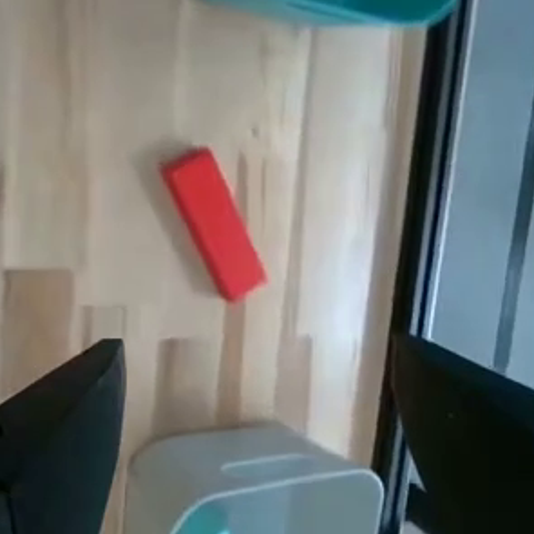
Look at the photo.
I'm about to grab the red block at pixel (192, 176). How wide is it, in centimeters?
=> about 3.1 cm
